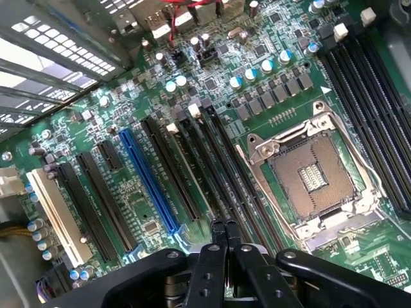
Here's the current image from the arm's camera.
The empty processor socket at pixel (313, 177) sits 19.7 centimetres from the camera.
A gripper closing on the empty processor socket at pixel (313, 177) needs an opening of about 4.9 centimetres.
